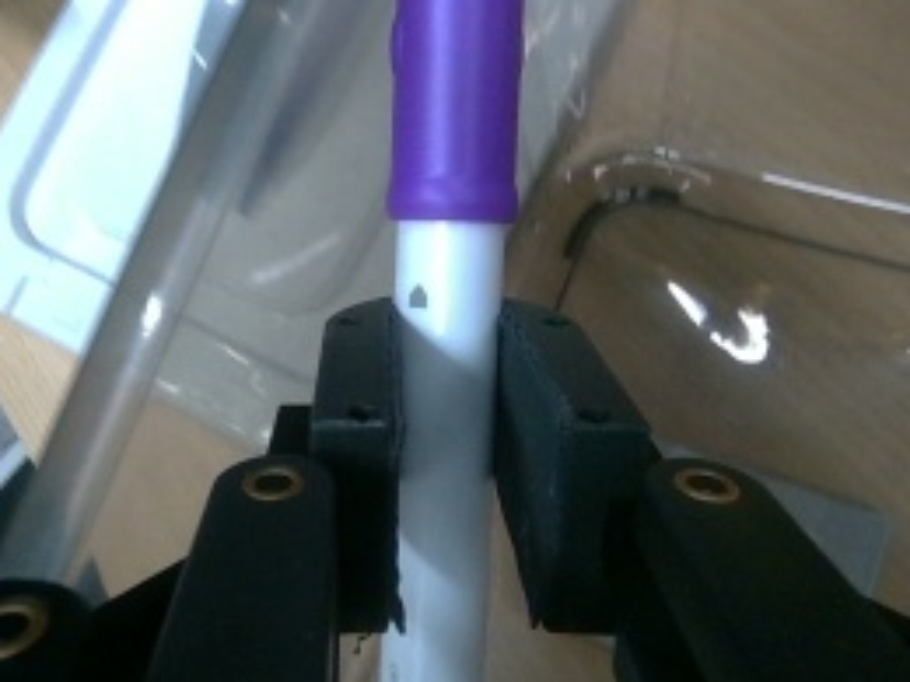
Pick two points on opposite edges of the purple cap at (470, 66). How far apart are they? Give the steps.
Physical size: about 1.7 cm
Edges: (392, 64), (518, 68)
Size in the image = sqrt((518 - 392)^2 + (68 - 64)^2) = 126 px
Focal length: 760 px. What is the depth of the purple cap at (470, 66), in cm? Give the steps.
Distance from the camera = focal length * physical size / size in the image = 760 * 1.7 / 126 = 10.3 cm
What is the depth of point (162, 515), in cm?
22.0
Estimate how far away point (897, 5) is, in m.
0.198
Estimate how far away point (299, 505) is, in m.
0.070
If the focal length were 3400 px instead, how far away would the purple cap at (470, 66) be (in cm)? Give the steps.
Distance from the camera = focal length * physical size / size in the image = 3400 * 1.7 / 126 = 45.9 cm
